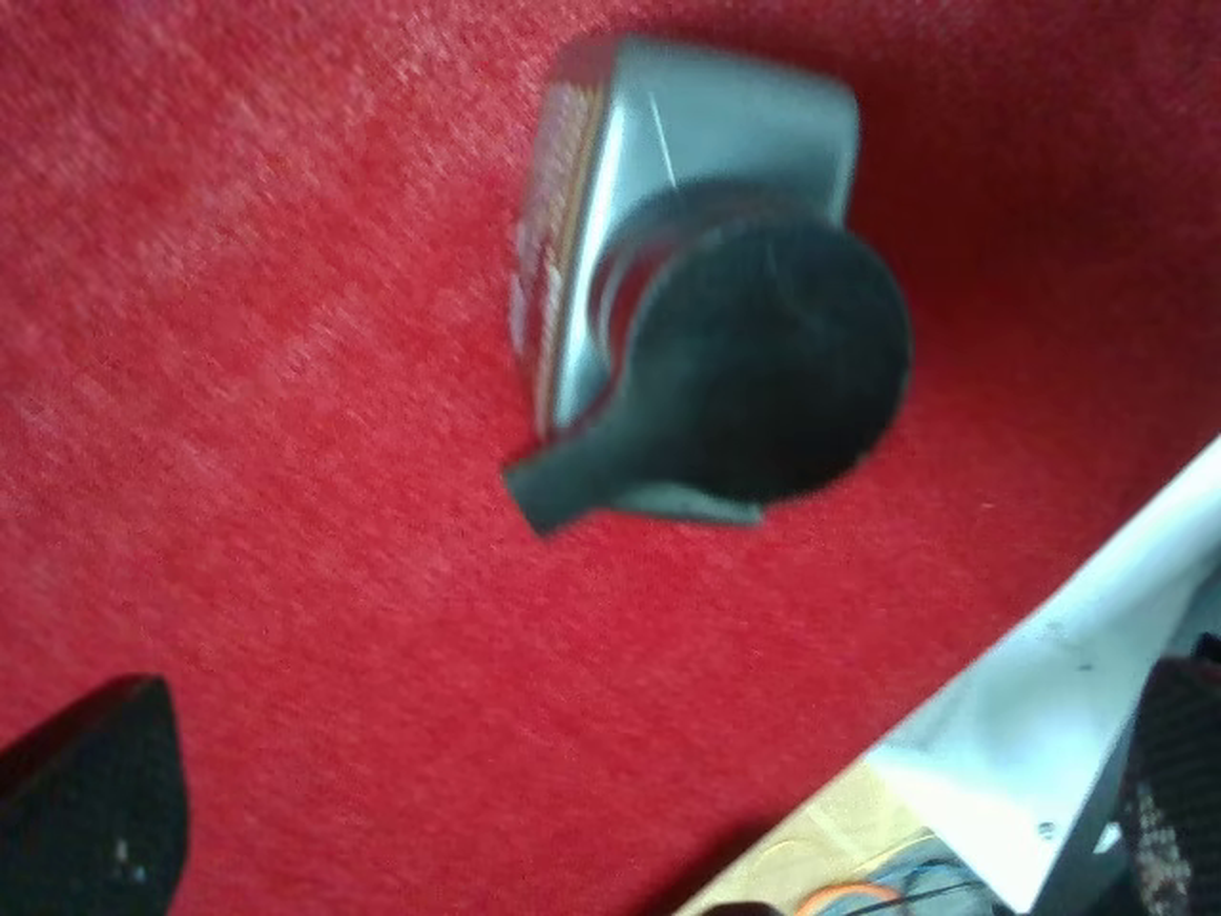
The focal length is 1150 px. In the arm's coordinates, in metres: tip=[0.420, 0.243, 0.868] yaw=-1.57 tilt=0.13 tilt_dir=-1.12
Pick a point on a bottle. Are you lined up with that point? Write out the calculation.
Bottle: at (714, 342)
Going straight down, the gripper lands at: (556, 381)
Gap right in the picture ~ 0.008 m
Gap up in the picture ~ 0.041 m
Picture right, in the arm's axes = (cos(yaw), sin(yaw)) = (cos(-1.57), sin(-1.57)) = (0.001, -1.000)
Picture up, in the arm's axes = (-sin(yaw), cos(yaw)) = (1.000, 0.001)
Move = gap right * picture right + gap up * picture up = 0.008 * (0.001, -1.000) + 0.041 * (1.000, 0.001) = (0.041, -0.008) m
New position = tip + move = (0.420, 0.243) + (0.041, -0.008) = (0.461, 0.235) m
Distance to move = sqrt(0.041**2 + (-0.008)**2) = 0.042 m
Lined up (within 0.02 m)? 0.042 >= 0.02, so no
